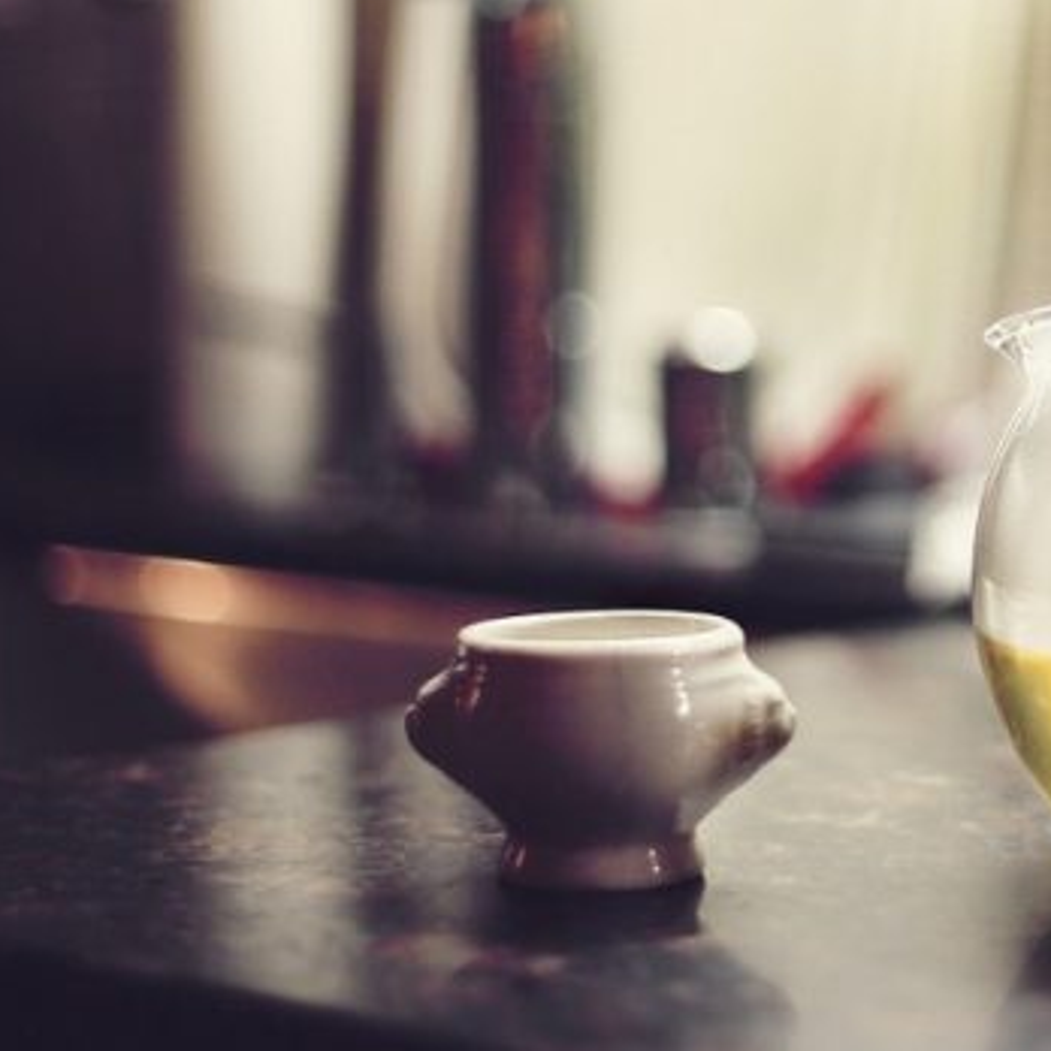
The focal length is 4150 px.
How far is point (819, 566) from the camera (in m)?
1.42
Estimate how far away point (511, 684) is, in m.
0.81
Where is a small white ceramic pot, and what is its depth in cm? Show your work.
Position in the image: (599, 738)
Endpoints: (415, 744), (789, 732)
Span in the image = sqrt((789 - 415)^2 + (744 - 732)^2) = 374 px
Physical span: about 7.3 cm
Distance from the camera = focal length * physical span / span in the image = 4150 * 7.3 / 374 = 81.0 cm
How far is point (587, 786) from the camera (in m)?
0.80
